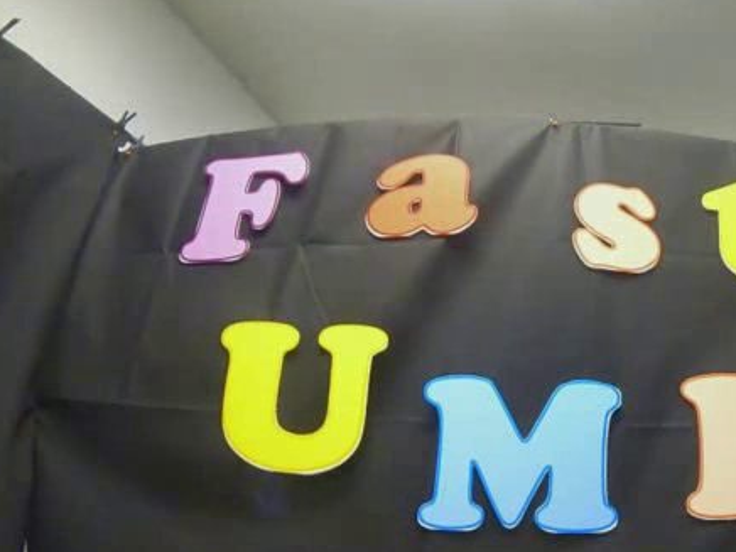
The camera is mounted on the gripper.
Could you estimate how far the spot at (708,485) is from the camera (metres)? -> ~0.755 metres
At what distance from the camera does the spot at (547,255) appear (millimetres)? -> ~1080 millimetres
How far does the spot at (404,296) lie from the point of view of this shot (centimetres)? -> ~109.3 centimetres
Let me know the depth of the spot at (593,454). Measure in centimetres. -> ~84.8 centimetres
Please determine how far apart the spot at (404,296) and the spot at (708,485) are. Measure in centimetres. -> ~71.4 centimetres
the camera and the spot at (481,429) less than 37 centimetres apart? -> No
